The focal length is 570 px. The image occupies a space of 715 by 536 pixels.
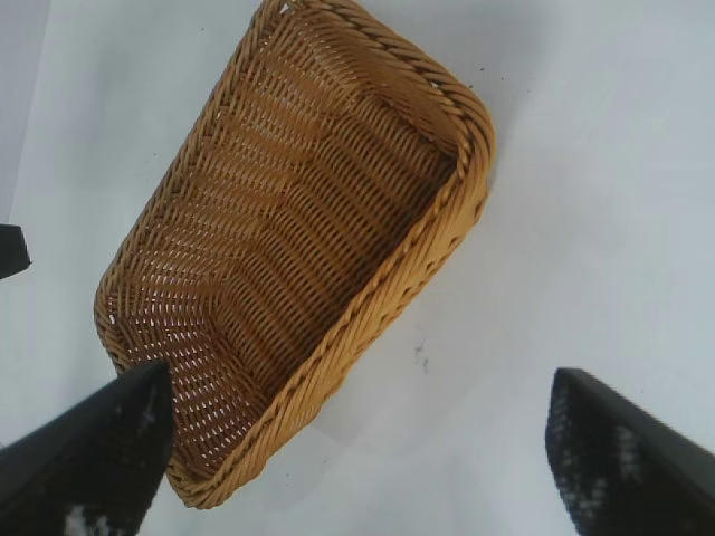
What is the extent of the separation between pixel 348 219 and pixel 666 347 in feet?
0.664

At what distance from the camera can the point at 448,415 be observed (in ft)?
1.089

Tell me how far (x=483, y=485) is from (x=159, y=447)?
24.5 cm

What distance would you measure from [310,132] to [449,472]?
0.785 feet

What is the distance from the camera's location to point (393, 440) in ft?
1.146

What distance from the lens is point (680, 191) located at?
0.281 meters

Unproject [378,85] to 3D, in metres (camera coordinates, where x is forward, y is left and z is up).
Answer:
(0.365, -0.011, 0.108)

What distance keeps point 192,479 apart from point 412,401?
0.444 feet

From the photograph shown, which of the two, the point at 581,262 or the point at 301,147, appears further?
the point at 301,147

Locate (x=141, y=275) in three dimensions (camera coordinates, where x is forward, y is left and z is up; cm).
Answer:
(40.4, 15.4, -1.4)

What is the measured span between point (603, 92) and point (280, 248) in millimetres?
233

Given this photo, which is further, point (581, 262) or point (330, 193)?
point (330, 193)

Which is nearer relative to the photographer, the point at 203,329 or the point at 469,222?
the point at 469,222

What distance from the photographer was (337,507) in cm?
36.5

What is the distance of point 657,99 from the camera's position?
0.960 feet

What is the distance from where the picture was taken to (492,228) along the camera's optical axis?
333mm

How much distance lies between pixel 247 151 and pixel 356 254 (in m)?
0.103

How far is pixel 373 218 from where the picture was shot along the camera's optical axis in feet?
1.232

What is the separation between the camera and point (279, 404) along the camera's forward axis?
0.305 meters

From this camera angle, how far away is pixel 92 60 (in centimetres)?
60.7

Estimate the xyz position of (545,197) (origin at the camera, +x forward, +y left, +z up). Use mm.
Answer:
(318, -102, 32)
